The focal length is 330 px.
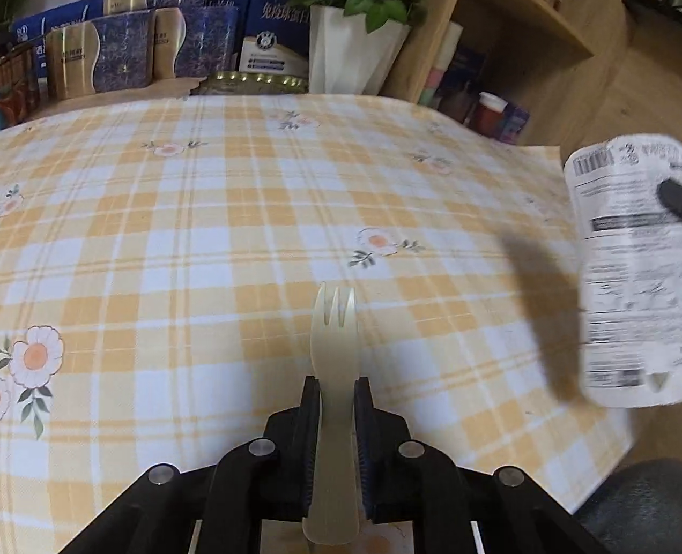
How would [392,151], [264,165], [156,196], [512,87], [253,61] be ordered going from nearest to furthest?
[156,196] < [264,165] < [392,151] < [253,61] < [512,87]

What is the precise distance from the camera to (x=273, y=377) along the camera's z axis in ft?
0.496

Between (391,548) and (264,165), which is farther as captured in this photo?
(264,165)

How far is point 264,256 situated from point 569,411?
24.0cm

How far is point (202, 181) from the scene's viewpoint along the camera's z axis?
0.805 feet

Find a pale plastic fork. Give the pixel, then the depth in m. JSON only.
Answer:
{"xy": [333, 351], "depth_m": 0.144}

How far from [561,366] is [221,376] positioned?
0.786ft

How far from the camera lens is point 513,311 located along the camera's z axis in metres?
0.236

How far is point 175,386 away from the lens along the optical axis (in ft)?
0.438

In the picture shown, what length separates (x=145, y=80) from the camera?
474mm

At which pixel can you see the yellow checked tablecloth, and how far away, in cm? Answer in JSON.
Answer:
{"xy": [175, 244], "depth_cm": 19.2}

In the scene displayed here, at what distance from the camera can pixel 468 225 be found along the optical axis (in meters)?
0.305

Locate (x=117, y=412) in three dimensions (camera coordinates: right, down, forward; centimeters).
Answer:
(-10.1, 6.0, 11.5)

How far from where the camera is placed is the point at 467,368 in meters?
0.186

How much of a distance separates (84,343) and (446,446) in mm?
196

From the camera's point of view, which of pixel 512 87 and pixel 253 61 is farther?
pixel 512 87

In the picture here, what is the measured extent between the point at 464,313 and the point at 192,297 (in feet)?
0.575

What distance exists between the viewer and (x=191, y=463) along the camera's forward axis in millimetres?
112

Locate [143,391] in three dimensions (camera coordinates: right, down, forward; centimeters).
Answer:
(-9.1, 5.2, 12.6)

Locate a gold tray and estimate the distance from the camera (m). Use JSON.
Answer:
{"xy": [257, 81], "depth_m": 0.583}

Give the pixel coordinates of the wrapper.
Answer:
[643,277]
